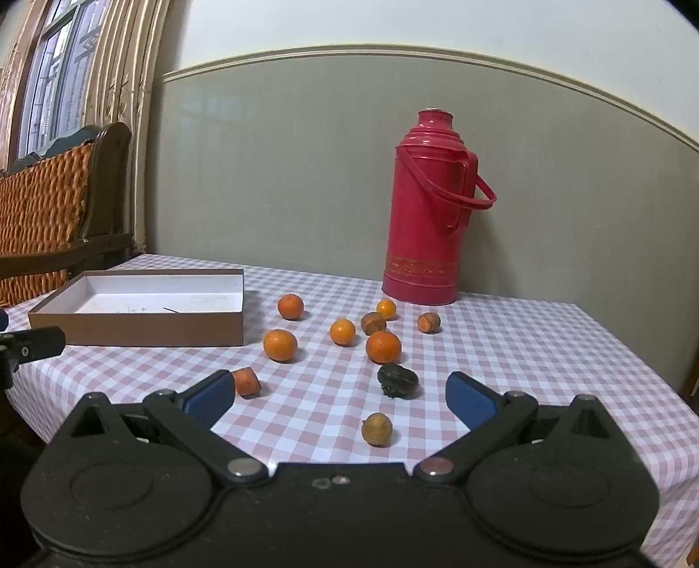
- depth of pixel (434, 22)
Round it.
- 56 cm.
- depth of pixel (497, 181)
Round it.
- 64 cm.
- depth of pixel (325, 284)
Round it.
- 67 cm.
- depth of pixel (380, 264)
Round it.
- 75 cm.
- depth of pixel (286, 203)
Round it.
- 75 cm.
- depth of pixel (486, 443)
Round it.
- 6 cm.
